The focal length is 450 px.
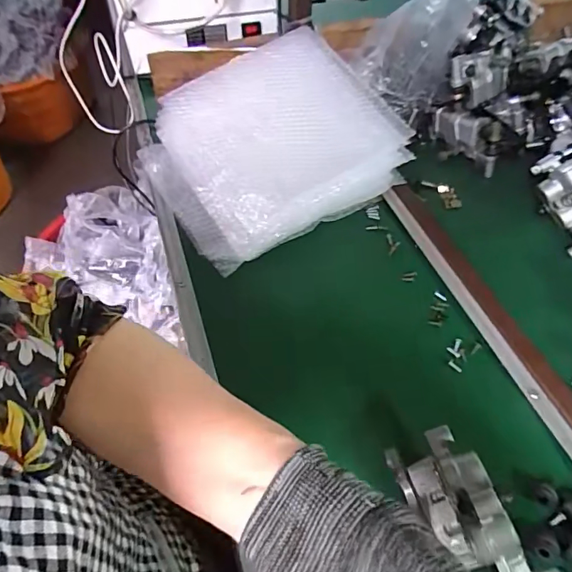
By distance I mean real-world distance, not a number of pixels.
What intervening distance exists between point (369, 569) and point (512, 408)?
26.6cm

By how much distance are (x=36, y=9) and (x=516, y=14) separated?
1.637 meters

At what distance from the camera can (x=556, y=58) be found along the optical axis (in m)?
0.590

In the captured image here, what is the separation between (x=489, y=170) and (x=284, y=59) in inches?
11.83

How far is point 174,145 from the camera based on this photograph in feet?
1.670

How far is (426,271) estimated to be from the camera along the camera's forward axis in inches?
19.17

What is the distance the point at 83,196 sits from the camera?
42.52 inches

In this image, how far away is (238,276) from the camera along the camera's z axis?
0.484 meters

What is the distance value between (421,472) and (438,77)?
0.528 m

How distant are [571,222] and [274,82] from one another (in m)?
0.367

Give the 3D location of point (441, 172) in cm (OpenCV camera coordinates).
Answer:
(21.2, -15.5, 60.2)

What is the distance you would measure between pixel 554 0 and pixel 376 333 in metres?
0.739

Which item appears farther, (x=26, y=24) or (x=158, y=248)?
(x=26, y=24)

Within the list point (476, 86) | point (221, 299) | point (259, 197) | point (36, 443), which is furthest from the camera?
point (476, 86)

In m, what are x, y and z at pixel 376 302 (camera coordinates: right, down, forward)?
(0.093, 0.016, 0.467)

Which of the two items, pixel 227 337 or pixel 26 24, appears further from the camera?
pixel 26 24

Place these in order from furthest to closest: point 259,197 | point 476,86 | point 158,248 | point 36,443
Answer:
1. point 158,248
2. point 476,86
3. point 259,197
4. point 36,443

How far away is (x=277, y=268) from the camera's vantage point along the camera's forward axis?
48.9cm

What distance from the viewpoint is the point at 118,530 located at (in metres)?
0.272

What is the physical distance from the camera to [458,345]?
42.7 cm

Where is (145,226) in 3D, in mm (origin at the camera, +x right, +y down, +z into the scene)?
(-342, -148, 1091)

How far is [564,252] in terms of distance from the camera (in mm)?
504

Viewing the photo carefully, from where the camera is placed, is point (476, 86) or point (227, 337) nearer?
point (227, 337)
